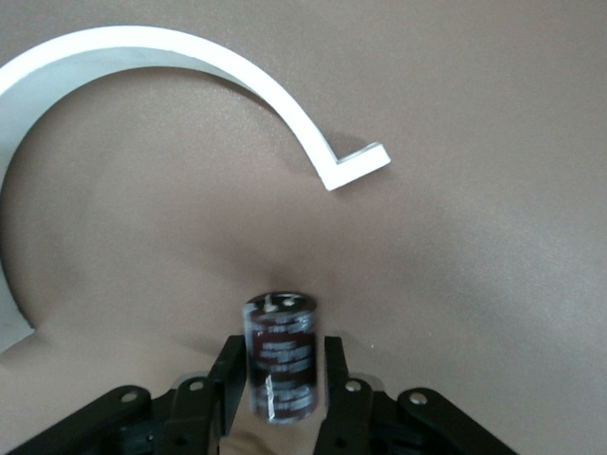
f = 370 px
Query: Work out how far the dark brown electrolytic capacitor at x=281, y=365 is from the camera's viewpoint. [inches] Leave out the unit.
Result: 5.5
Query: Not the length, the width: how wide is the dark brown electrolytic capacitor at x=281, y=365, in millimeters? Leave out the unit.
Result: 28
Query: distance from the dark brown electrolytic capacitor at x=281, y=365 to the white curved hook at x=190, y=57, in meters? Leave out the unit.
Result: 0.119
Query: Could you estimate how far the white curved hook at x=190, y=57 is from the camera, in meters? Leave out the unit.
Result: 0.132
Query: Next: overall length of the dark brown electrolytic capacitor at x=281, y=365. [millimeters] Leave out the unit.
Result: 52
